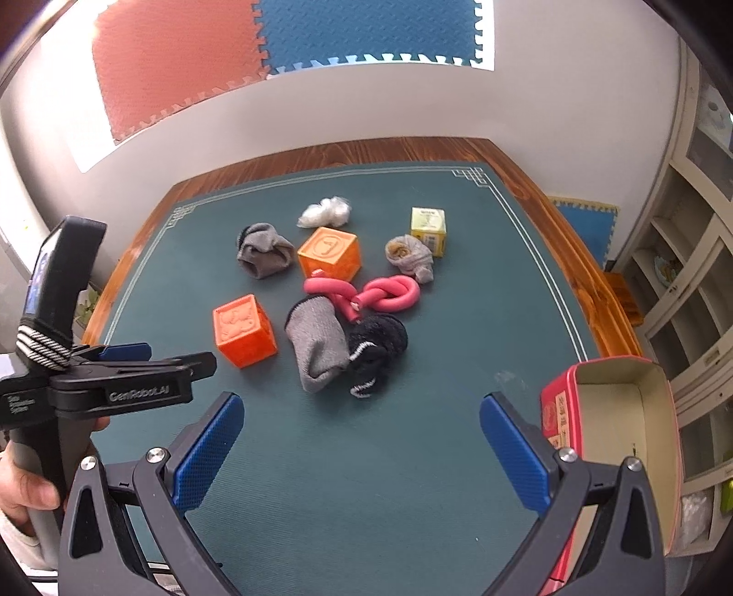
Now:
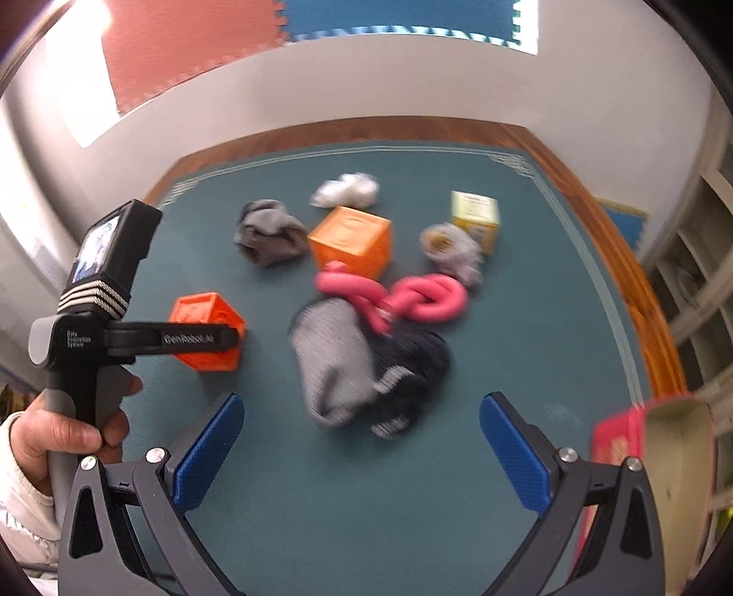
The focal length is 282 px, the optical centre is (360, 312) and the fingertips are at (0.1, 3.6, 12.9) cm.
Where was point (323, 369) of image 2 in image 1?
[311, 344]
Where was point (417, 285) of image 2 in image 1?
[380, 284]
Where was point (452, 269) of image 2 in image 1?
[409, 270]
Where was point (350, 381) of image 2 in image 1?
[331, 352]
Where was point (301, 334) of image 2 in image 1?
[294, 324]
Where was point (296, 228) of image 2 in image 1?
[285, 245]
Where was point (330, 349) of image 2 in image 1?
[316, 330]
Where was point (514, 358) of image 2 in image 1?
[463, 336]
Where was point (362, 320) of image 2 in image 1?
[338, 311]
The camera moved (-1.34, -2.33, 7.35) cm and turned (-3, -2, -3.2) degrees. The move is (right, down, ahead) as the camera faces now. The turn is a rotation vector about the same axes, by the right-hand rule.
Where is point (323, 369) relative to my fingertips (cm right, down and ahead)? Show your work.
In image 1: (311, 344)
Lens distortion: small
With the camera's turn undone = (311, 344) rotated by (3, 2, 3.2) degrees = (320, 327)
Parallax in y = 327 - 369 = -42 px
Pixels from centre = 327 - 312 = 15 px
Depth = (focal length * move down - pixels from centre * move ahead) / parallax = (282 * (-2.33) - 15 * 7.35) / (-42) = (-657.06 - 110.25) / (-42) = -767.31 / (-42) = 18.3 cm
Right of the camera = (x - centre x) * depth / focal length = (323 - 360) * 18.3 / 282 = -2.4 cm
Down from the camera = (y - centre y) * depth / focal length = (369 - 312) * 18.3 / 282 = 3.7 cm
From the fingertips = (right, down, depth) - fingertips = (-2.4, 3.7, 18.3) - (0.1, 3.6, 12.9) = (-2.5, 0.1, 5.4) cm
Between the fingers? no
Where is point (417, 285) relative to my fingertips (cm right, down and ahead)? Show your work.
In image 1: (380, 284)
Lens distortion: small
With the camera's turn undone = (380, 284) rotated by (3, 2, 3.2) degrees = (392, 270)
Parallax in x = 392 - 417 = -25 px
Pixels from centre = 392 - 360 = 32 px
Depth = (focal length * move right - pixels from centre * move ahead) / parallax = (282 * (-1.34) - 32 * 7.35) / (-25) = (-377.88 - 235.2) / (-25) = -613.08 / (-25) = 24.5 cm
Right of the camera = (x - centre x) * depth / focal length = (417 - 360) * 24.5 / 282 = 5.0 cm
Down from the camera = (y - centre y) * depth / focal length = (285 - 312) * 24.5 / 282 = -2.3 cm
From the fingertips = (right, down, depth) - fingertips = (5.0, -2.3, 24.5) - (0.1, 3.6, 12.9) = (4.9, -5.9, 11.6) cm
Between the fingers? no
